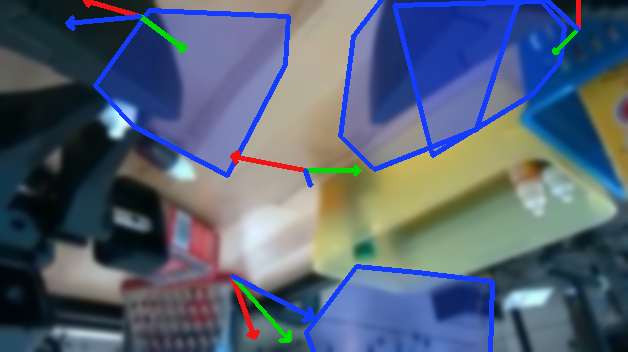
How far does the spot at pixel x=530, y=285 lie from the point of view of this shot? ~114.7 in
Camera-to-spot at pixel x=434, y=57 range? ~2.8 in
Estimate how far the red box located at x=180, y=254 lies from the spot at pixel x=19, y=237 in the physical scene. ~5.5 in
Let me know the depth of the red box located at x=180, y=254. ~13.6 in
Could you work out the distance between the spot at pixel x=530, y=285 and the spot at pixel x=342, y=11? ~125.4 in
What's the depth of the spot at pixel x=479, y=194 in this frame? ~14.3 in
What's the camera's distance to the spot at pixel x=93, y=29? ~2.8 in
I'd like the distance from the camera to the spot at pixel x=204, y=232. ~14.8 in
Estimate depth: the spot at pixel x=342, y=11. ~8.5 in
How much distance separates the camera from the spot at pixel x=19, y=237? ~8.5 in
